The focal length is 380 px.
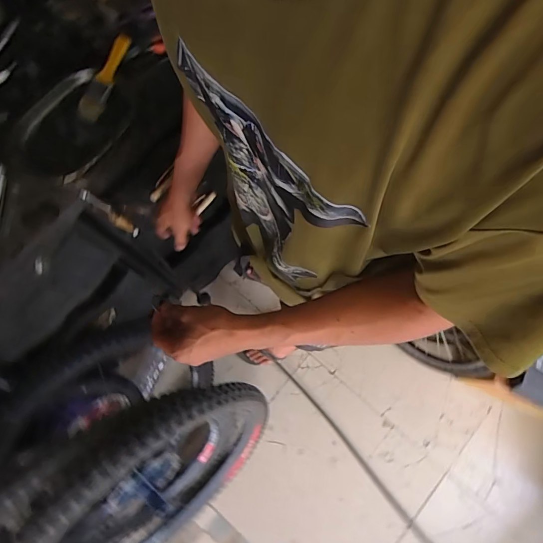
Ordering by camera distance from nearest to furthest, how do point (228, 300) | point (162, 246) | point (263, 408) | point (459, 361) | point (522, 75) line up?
point (522, 75), point (162, 246), point (263, 408), point (459, 361), point (228, 300)

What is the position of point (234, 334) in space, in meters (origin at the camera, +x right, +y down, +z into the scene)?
(-0.044, 0.075, 0.457)

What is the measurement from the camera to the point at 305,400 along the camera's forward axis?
137.7cm

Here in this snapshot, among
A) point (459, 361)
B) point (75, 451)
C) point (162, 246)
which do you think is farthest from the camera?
point (459, 361)

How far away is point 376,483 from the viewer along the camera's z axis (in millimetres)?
1304

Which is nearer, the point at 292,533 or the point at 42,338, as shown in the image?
the point at 42,338

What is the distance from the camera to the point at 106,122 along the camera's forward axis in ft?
2.117

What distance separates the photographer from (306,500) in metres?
1.278

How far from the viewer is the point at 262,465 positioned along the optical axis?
1.298 meters

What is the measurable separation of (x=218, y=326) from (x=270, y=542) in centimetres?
110.9

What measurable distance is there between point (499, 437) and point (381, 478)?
1.439 feet

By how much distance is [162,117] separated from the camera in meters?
0.684

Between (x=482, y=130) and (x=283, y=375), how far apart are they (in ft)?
4.278

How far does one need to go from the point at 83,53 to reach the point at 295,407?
1.187 m

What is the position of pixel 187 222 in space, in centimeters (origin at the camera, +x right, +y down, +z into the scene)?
(-15.3, -8.8, 69.7)

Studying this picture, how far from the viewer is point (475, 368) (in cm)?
118.5

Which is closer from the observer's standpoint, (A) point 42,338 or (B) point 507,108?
(B) point 507,108

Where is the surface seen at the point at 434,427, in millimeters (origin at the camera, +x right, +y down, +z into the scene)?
(573, 547, 1348)

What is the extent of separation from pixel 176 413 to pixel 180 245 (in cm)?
33.5

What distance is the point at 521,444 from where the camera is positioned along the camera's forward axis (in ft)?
4.367

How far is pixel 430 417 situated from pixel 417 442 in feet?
0.321

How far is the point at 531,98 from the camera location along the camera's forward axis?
0.147 m
